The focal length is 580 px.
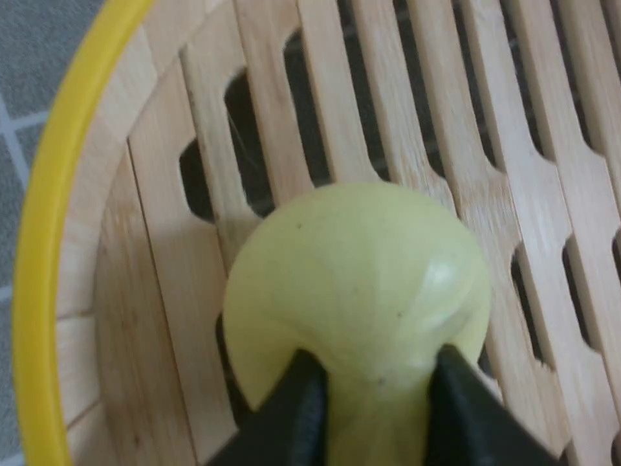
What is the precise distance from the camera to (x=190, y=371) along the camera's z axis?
0.124 m

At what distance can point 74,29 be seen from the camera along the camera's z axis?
0.491ft

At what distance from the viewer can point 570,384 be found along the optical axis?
0.133 m

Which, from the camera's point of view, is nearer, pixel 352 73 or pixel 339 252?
pixel 339 252

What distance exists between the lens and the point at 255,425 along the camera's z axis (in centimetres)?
8.6

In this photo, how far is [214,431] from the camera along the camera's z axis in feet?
0.403

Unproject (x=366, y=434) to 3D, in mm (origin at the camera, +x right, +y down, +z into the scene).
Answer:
(10, 35, 101)

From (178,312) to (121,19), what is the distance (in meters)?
0.058

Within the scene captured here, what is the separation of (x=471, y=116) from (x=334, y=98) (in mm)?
33

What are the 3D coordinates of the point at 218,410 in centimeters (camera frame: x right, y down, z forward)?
(-1.9, 3.7, 12.4)

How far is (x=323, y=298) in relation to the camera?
10.3 cm

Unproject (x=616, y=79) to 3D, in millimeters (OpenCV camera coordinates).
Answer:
(76, -38, 142)

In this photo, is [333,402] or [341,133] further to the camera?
[341,133]

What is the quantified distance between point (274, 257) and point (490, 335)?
0.057 meters

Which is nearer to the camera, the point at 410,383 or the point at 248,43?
the point at 410,383

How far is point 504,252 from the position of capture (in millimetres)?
135

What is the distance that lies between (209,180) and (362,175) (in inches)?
1.35

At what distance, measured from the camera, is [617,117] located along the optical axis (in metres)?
0.141

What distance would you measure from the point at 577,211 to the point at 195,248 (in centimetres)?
9.0

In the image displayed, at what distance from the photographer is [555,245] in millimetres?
136

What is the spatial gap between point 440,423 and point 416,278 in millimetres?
25
